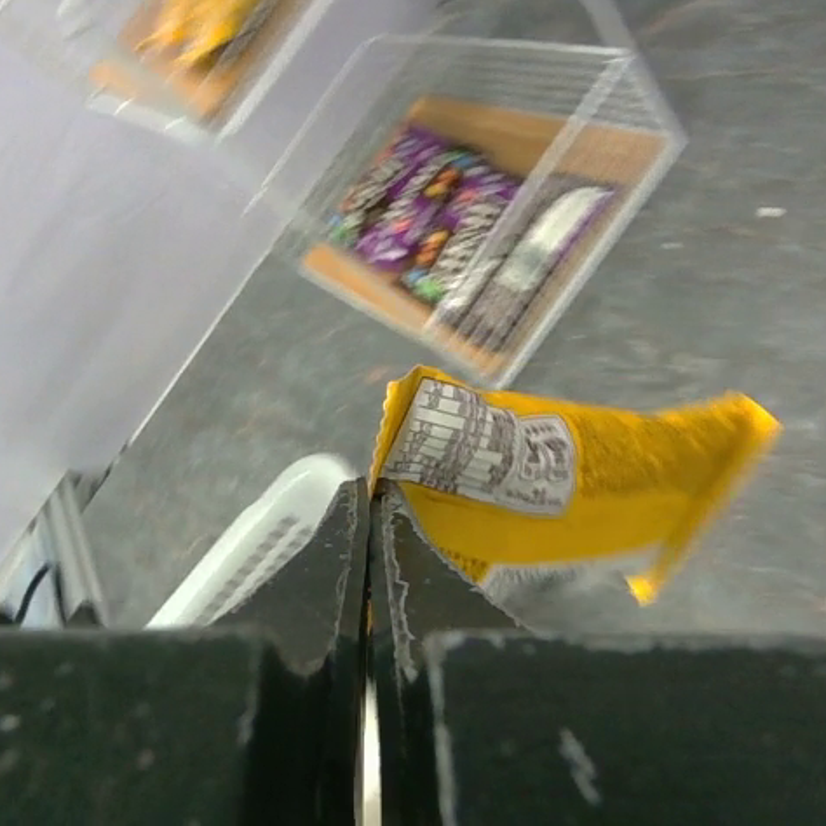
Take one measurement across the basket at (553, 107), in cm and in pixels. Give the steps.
Real size ≈ 26.6 cm
Edges: (373, 314), (556, 44)
Apparent size = sqrt((556 - 373)^2 + (314 - 44)^2) = 326 px
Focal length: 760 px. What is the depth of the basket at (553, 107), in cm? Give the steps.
Depth = focal length * real size / apparent size = 760 * 26.6 / 326 = 62.0 cm
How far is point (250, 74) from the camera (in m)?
0.330
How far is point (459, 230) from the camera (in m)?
0.536
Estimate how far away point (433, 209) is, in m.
0.562
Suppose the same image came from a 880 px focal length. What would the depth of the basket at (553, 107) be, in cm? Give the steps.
Depth = focal length * real size / apparent size = 880 * 26.6 / 326 = 71.8 cm
